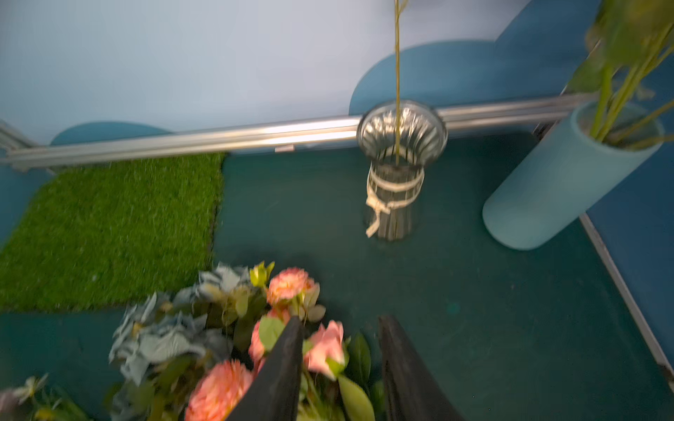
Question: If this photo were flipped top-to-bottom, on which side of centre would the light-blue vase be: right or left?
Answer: right

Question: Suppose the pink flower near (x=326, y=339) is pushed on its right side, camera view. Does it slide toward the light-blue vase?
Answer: no

